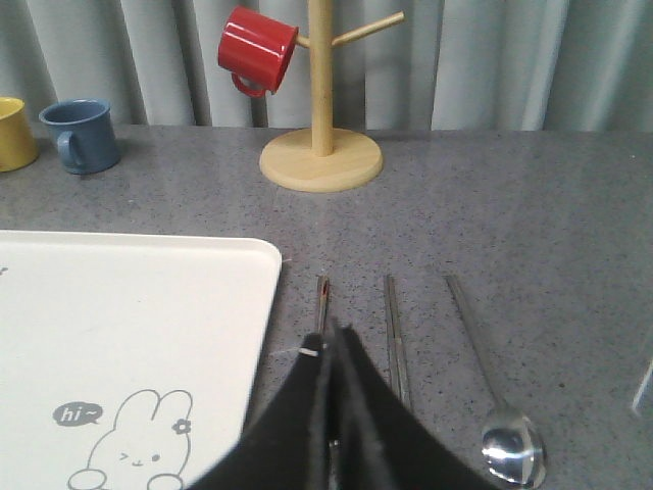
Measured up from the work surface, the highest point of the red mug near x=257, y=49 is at 16.3 centimeters.
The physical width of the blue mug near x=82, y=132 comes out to 6.6 centimeters.
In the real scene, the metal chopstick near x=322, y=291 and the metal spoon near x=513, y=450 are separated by 18.1 centimeters, point to point.
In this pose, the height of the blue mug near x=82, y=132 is 6.5 centimeters.
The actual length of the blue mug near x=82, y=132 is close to 9.4 centimeters.
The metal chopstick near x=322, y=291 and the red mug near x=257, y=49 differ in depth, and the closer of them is the metal chopstick.
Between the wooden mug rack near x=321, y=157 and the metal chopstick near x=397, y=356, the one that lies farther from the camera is the wooden mug rack.
